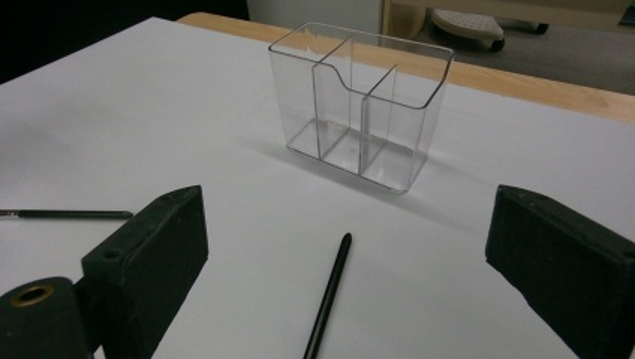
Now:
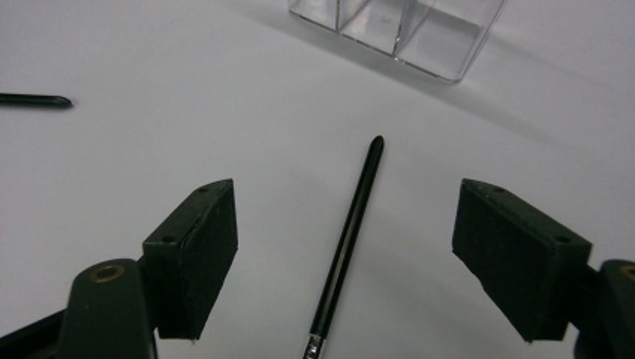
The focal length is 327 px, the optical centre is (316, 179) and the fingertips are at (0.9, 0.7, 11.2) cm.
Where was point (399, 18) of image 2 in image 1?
[360, 150]
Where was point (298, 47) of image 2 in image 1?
[293, 171]
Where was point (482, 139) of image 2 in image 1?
[424, 233]
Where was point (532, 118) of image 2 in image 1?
[460, 216]
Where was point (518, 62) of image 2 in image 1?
[449, 176]
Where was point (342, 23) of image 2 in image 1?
[323, 153]
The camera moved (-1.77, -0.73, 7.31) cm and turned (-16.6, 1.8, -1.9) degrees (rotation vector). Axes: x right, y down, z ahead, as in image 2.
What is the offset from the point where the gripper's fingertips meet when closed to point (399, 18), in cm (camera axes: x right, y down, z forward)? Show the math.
Same point in image 1: (360, 150)
Lens distortion: small
Corrected for the turn = (360, 150) rotated by (16.6, -1.8, 1.9) degrees = (355, 51)
Shift in x = 355 - 399 = -44 px
Pixels from centre = 355 - 316 = 39 px
Depth = (focal length * move right - pixels from centre * move ahead) / shift = (327 * (-1.77) - 39 * 7.31) / (-44) = (-578.79 - 285.09) / (-44) = -863.88 / (-44) = 19.6 cm
Right of the camera = (x - centre x) * depth / focal length = (399 - 316) * 19.6 / 327 = 5.0 cm
Down from the camera = (y - centre y) * depth / focal length = (18 - 179) * 19.6 / 327 = -9.7 cm
From the fingertips = (right, down, depth) - fingertips = (5.0, -9.7, 19.6) - (0.9, 0.7, 11.2) = (4.1, -10.4, 8.4) cm
Between the fingers? no
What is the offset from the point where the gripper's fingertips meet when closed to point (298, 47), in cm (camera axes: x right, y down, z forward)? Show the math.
Same point in image 1: (293, 171)
Lens distortion: small
Corrected for the turn = (293, 171) rotated by (16.6, -1.8, 1.9) degrees = (283, 72)
Shift in y = 72 - 47 = 25 px
Pixels from centre = 72 - 179 = -107 px
Depth = (focal length * move down - pixels from centre * move ahead) / shift = (327 * (-0.73) - (-107) * 7.31) / 25 = (-238.71 - (-782.17)) / 25 = 543.46 / 25 = 21.7 cm
Right of the camera = (x - centre x) * depth / focal length = (298 - 316) * 21.7 / 327 = -1.2 cm
Down from the camera = (y - centre y) * depth / focal length = (47 - 179) * 21.7 / 327 = -8.8 cm
From the fingertips = (right, down, depth) - fingertips = (-1.2, -8.8, 21.7) - (0.9, 0.7, 11.2) = (-2.1, -9.5, 10.5) cm
Between the fingers? no
